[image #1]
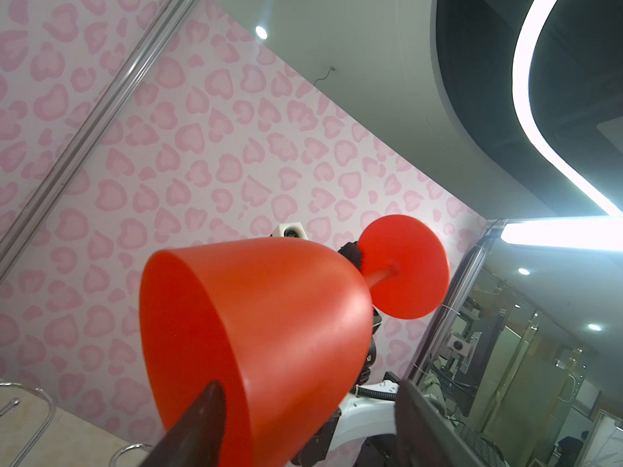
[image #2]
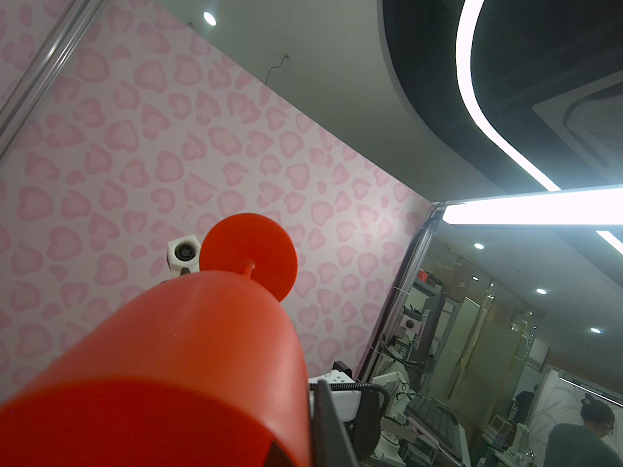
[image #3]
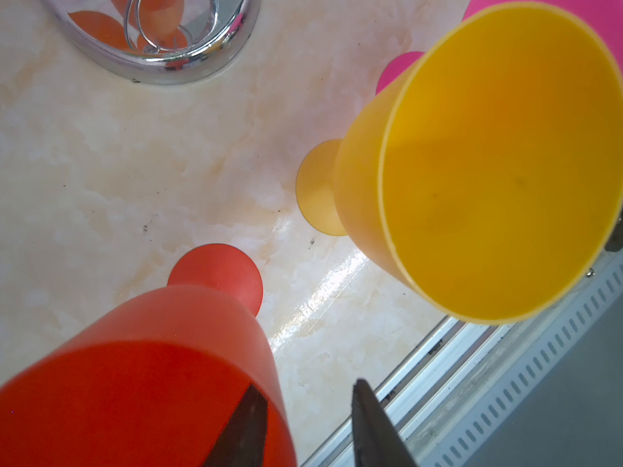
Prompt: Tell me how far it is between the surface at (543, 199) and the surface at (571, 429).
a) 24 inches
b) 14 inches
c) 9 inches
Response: b) 14 inches

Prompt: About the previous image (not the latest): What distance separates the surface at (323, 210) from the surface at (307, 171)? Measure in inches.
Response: 4 inches.

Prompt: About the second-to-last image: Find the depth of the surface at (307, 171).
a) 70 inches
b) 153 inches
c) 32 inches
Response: c) 32 inches

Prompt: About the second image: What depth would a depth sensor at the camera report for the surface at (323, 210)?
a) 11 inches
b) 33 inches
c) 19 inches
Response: b) 33 inches

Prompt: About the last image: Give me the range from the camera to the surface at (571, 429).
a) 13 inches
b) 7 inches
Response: a) 13 inches

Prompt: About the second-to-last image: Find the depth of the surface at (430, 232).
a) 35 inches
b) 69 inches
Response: a) 35 inches

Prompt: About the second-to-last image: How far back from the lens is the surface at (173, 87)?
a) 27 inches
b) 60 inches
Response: a) 27 inches

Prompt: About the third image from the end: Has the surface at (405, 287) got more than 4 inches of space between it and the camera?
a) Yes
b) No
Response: a) Yes

